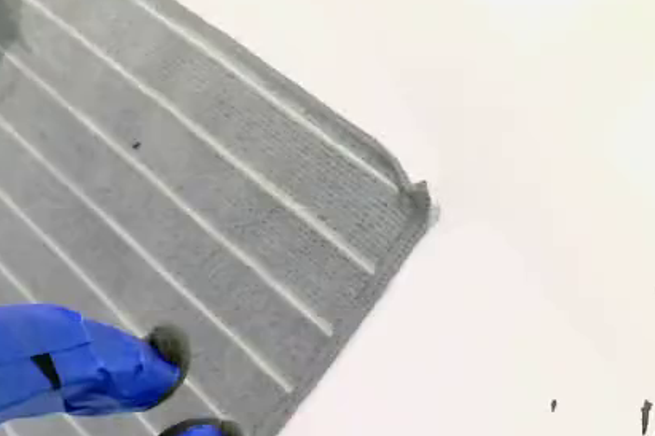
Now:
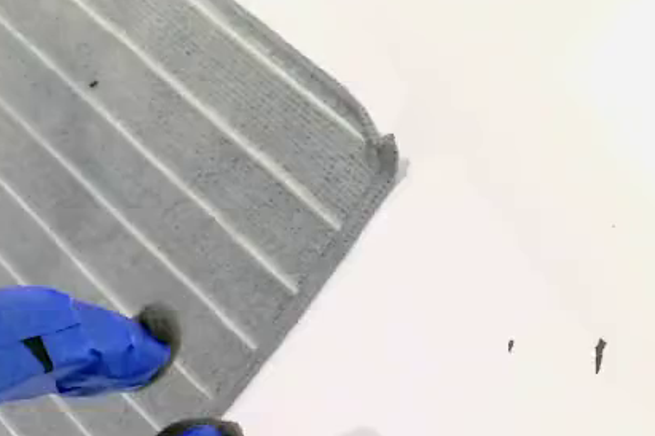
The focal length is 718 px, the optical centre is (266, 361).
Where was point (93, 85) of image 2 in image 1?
[135, 146]
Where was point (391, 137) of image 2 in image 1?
[423, 184]
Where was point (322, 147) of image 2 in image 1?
[355, 196]
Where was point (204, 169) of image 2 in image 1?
[241, 220]
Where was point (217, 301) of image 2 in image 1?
[253, 346]
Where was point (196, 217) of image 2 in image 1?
[233, 266]
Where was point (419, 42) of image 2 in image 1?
[448, 96]
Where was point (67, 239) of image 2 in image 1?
[108, 290]
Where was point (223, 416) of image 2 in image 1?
out of view
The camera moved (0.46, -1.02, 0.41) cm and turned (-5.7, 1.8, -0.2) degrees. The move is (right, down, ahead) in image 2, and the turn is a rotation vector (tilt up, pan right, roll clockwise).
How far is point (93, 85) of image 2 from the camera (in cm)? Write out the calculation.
Same point in image 1: (135, 146)
Lens distortion: small
With the camera's turn undone = (135, 146) rotated by (5.7, -1.8, 0.2) degrees = (107, 63)
Shift in y = 63 - 85 = -22 px
Pixels from centre = 63 - 361 = -298 px
Depth = (focal length · move down - pixels from centre · move ahead) / shift = (718 · (-1.02) - (-298) · 0.41) / (-22) = (-732.36 - (-122.18)) / (-22) = -610.18 / (-22) = 27.7 cm
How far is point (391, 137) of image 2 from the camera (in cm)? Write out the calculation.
Same point in image 1: (423, 184)
Lens distortion: small
With the camera's turn undone = (423, 184) rotated by (5.7, -1.8, 0.2) degrees = (405, 108)
Shift in y = 108 - 137 = -29 px
Pixels from centre = 108 - 361 = -253 px
Depth = (focal length · move down - pixels from centre · move ahead) / shift = (718 · (-1.02) - (-253) · 0.41) / (-29) = (-732.36 - (-103.73)) / (-29) = -628.63 / (-29) = 21.7 cm
